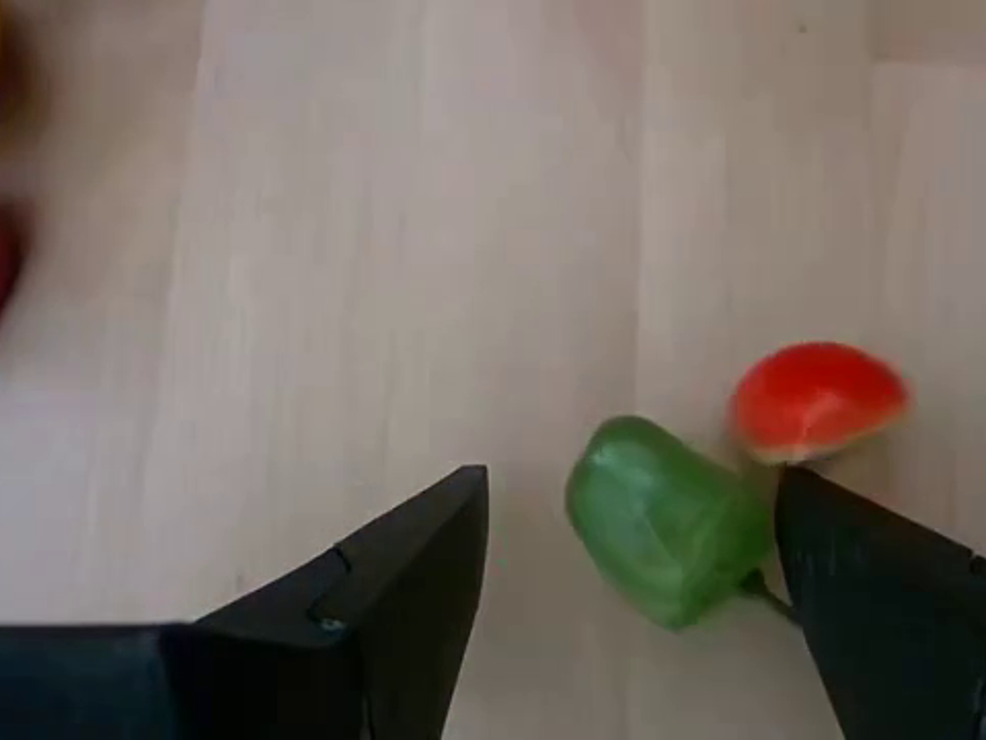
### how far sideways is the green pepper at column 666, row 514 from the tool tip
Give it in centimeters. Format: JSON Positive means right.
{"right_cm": 0.3}

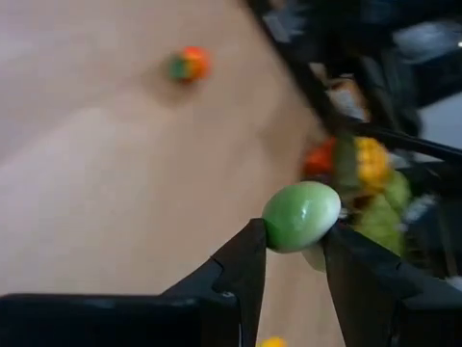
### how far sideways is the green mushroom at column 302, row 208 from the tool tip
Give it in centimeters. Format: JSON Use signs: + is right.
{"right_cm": 0.5}

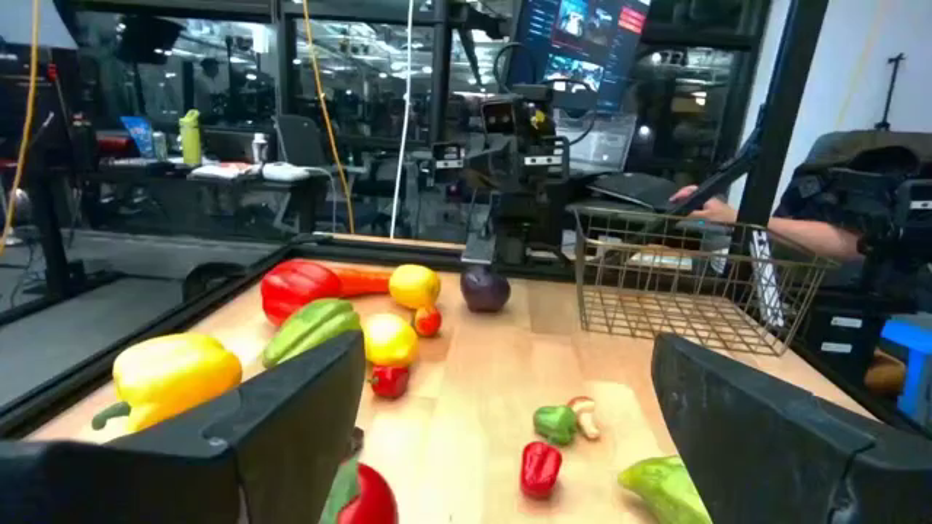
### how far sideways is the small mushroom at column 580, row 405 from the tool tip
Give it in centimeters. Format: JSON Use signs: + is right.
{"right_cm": 8.2}

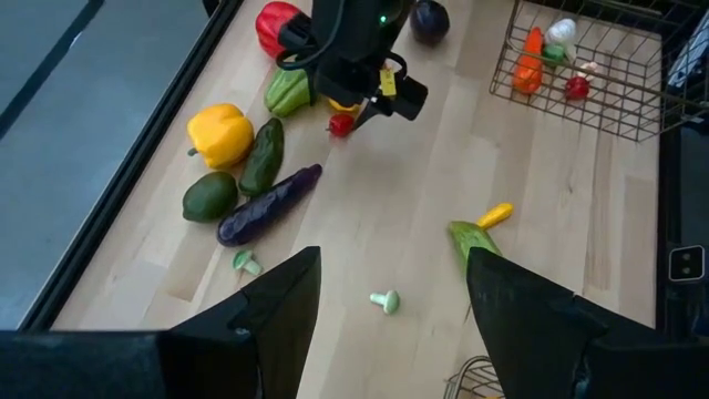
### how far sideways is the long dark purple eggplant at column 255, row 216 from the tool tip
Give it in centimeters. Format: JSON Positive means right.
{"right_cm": -13.9}

